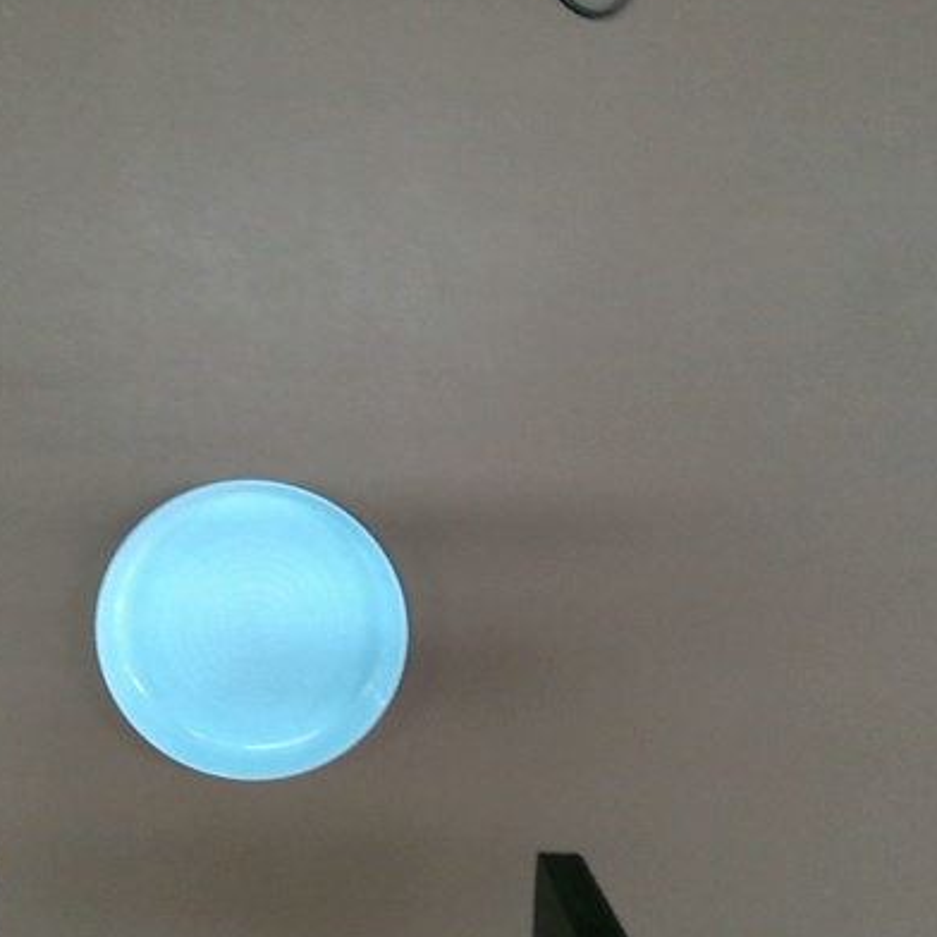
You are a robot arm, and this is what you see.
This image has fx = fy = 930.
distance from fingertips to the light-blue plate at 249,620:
40.7 centimeters
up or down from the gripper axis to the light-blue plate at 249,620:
down
